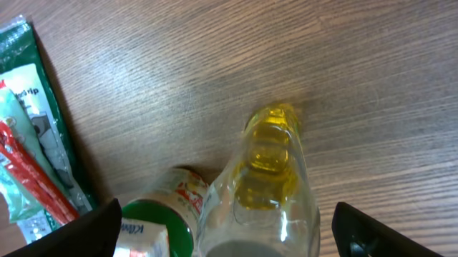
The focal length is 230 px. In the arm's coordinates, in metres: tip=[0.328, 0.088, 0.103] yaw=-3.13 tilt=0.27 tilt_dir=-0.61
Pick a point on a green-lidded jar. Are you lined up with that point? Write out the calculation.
Green-lidded jar: at (167, 206)
Going straight down, the gripper lands at: (255, 133)
Error right in the picture ≈ -0.057 m
Error up in the picture ≈ -0.043 m
Picture right, in the arm's axes = (cos(yaw), sin(yaw)) = (cos(-3.13), sin(-3.13)) = (-1.000, -0.012)
Picture up, in the arm's axes = (-sin(yaw), cos(yaw)) = (0.012, -1.000)
Move = error right * picture right + error up * picture up = -0.057 * (-1.000, -0.012) + (-0.043) * (0.012, -1.000) = (0.056, 0.044) m
New position = tip + move = (0.328, 0.088) + (0.056, 0.044) = (0.384, 0.132) m
Length of the move = sqrt(0.056^2 + 0.044^2) = 0.071 m
Lined up (within 0.02 m)? 0.071 >= 0.02, so no
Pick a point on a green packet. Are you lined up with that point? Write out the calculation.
Green packet: at (23, 74)
Going straight down, the gripper lands at: (255, 133)
Error right in the picture ≈ -0.232 m
Error up in the picture ≈ 0.048 m
Picture right, in the arm's axes = (cos(yaw), sin(yaw)) = (cos(-3.13), sin(-3.13)) = (-1.000, -0.012)
Picture up, in the arm's axes = (-sin(yaw), cos(yaw)) = (0.012, -1.000)
Move = error right * picture right + error up * picture up = -0.232 * (-1.000, -0.012) + 0.048 * (0.012, -1.000) = (0.233, -0.045) m
New position = tip + move = (0.328, 0.088) + (0.233, -0.045) = (0.561, 0.043) m
Length of the move = sqrt(0.233^2 + (-0.045)^2) = 0.237 m
Lined up (within 0.02 m)? 0.237 >= 0.02, so no
